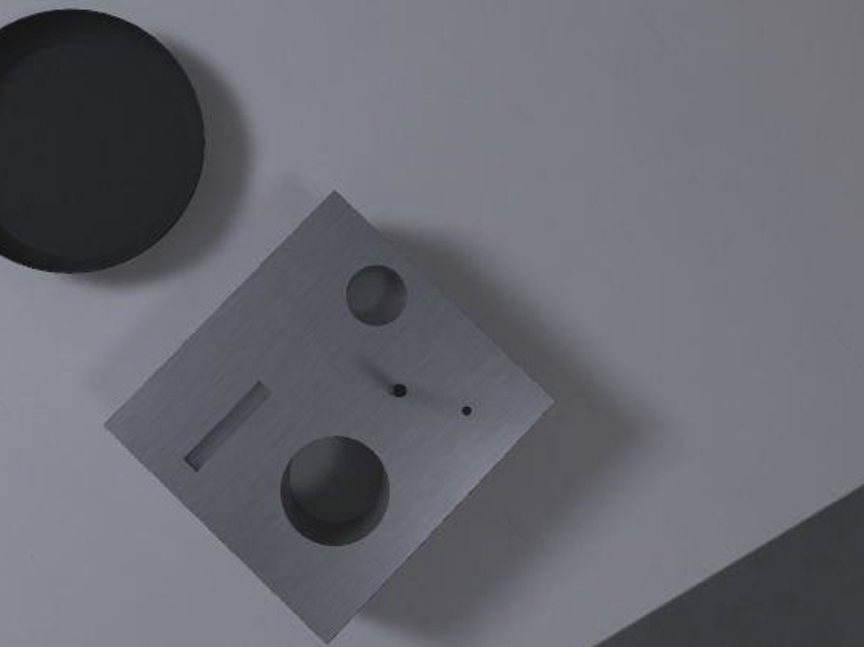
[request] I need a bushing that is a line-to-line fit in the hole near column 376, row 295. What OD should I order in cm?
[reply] 3.0 centimeters
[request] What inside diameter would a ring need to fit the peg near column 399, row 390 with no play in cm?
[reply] 0.6 centimeters
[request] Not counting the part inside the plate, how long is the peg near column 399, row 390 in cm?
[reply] 4.2 centimeters
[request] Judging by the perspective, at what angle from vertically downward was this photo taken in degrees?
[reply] 8°
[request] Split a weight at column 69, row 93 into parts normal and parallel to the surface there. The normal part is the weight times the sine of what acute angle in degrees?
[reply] 90°
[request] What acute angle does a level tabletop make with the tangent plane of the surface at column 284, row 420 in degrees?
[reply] 0°
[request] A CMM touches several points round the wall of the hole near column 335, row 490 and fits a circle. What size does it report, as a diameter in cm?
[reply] 5.3 centimeters
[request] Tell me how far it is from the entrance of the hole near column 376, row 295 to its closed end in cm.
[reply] 2.6 centimeters
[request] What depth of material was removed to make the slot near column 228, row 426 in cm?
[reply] 0.6 centimeters
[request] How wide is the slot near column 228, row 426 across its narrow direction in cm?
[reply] 0.9 centimeters
